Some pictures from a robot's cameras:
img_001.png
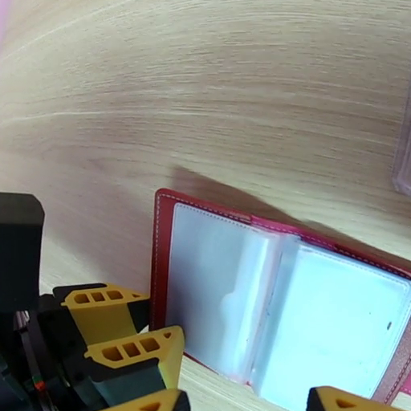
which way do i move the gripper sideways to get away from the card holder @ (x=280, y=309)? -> left
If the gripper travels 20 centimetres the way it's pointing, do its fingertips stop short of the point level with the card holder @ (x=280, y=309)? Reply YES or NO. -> NO
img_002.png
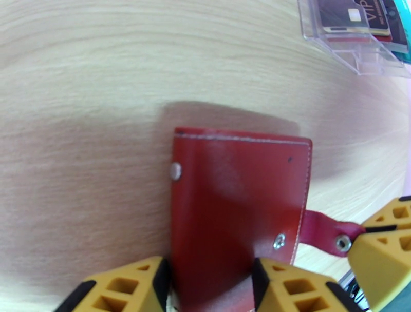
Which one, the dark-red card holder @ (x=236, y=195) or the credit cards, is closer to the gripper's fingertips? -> dark-red card holder
